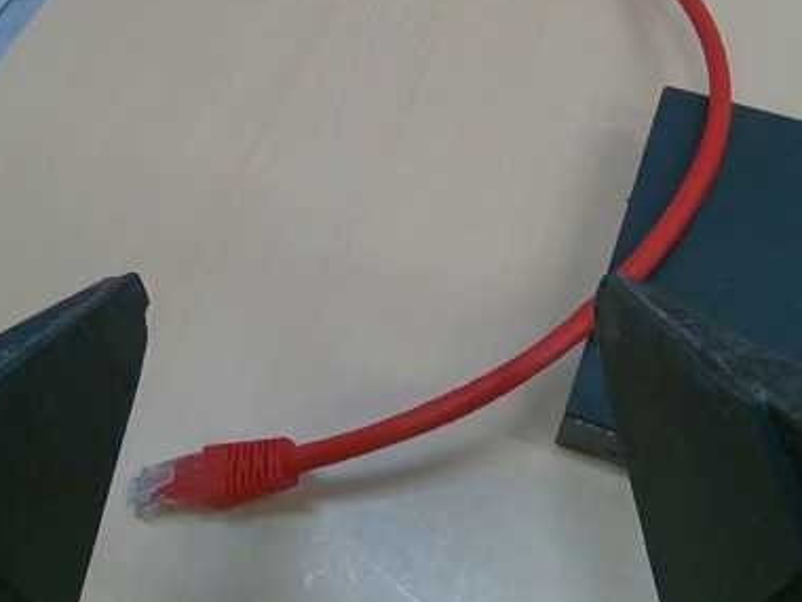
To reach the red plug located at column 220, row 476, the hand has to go left.
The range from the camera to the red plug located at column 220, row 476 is 19.4cm.
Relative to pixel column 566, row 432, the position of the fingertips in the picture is higher.
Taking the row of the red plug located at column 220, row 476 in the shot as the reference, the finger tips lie above it.
